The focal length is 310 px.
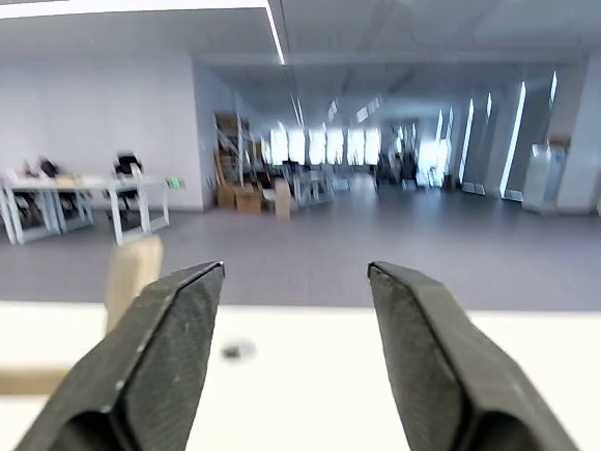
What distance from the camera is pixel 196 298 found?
78mm

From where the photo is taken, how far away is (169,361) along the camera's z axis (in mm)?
63

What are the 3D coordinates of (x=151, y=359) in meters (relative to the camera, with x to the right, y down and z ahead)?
(-0.029, 0.026, 0.059)

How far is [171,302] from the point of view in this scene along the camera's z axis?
0.07 meters

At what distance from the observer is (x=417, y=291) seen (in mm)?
70

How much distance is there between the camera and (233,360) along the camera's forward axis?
449 millimetres

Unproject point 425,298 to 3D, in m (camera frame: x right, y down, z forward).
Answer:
(0.028, 0.016, 0.069)

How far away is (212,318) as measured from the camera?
89 mm

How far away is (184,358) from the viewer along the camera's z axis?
2.73 inches

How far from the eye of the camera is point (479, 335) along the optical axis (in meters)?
0.06

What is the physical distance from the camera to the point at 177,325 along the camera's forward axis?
68 millimetres

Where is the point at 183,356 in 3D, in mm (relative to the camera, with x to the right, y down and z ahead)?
(-26, 29, 69)
